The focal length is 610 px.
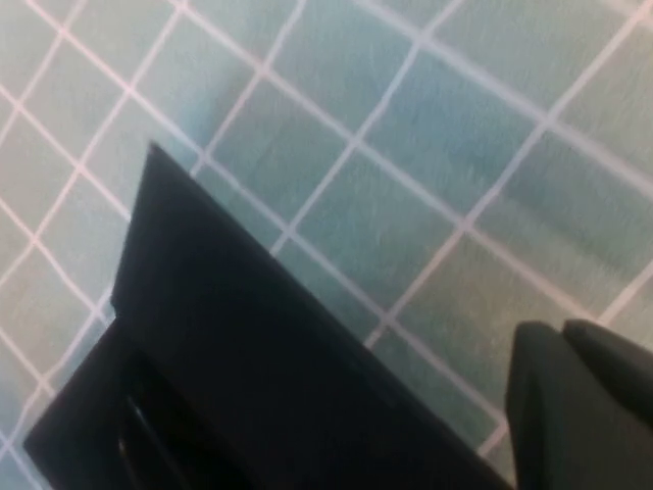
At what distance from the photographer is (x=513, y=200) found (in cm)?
19.0

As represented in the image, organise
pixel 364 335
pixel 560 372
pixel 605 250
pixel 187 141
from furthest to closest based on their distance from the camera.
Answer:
pixel 187 141 > pixel 364 335 > pixel 605 250 > pixel 560 372

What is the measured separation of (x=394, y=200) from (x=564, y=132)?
56mm

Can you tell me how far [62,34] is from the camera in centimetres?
27.9

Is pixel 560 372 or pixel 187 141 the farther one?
pixel 187 141

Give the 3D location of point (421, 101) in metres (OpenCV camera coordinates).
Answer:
(0.035, -0.050, 0.206)

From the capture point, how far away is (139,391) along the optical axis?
0.653 ft

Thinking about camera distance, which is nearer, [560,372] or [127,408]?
[560,372]

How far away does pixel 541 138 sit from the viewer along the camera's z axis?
18.9 cm

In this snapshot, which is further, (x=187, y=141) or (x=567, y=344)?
(x=187, y=141)

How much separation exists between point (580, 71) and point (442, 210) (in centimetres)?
5.7

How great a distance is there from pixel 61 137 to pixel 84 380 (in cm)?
12.0

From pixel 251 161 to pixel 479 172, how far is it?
3.34 inches

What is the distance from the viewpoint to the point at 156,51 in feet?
0.839

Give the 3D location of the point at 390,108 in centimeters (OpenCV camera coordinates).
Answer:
(2.5, -4.9, 21.0)

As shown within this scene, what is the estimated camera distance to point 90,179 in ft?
0.868

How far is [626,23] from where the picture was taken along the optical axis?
18.2 centimetres

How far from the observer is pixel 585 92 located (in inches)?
7.28

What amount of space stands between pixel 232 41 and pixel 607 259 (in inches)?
6.18

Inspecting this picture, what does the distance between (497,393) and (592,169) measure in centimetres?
7.2

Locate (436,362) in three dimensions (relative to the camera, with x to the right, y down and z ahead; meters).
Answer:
(0.038, 0.035, 0.196)

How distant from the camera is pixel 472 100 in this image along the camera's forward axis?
199mm

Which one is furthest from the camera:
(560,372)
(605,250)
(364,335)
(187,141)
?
(187,141)
